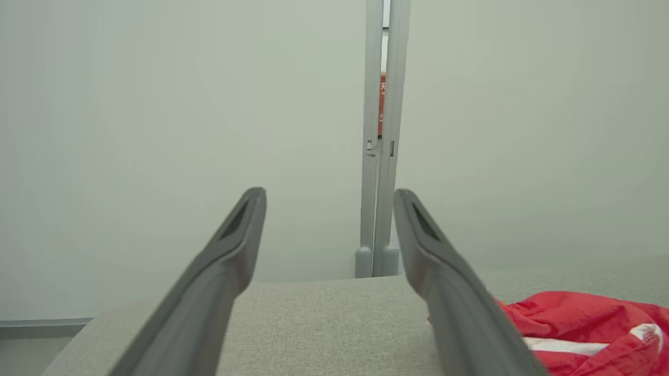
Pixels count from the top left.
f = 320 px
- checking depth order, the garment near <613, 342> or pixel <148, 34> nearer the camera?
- the garment near <613, 342>
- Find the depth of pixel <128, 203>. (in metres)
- 0.672 m
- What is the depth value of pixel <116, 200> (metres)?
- 0.667 m
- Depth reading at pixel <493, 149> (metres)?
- 0.714 m
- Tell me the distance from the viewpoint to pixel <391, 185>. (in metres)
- 0.719 m
